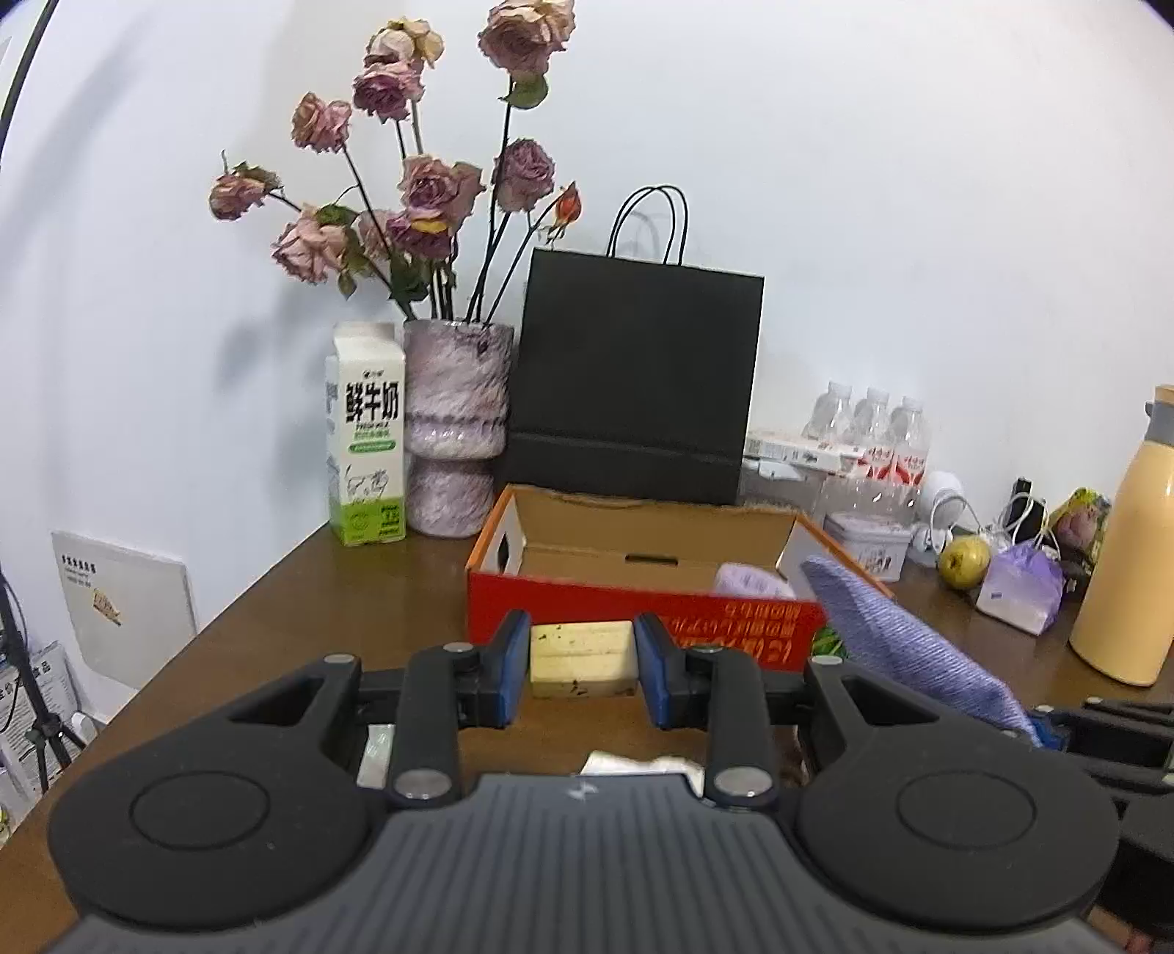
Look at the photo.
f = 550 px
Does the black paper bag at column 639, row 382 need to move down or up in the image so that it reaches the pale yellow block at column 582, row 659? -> down
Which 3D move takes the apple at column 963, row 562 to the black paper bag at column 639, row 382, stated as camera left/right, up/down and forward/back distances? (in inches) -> 16.0 left, then 7.9 up, then 0.5 forward
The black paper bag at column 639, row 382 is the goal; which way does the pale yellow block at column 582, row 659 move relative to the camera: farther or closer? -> farther
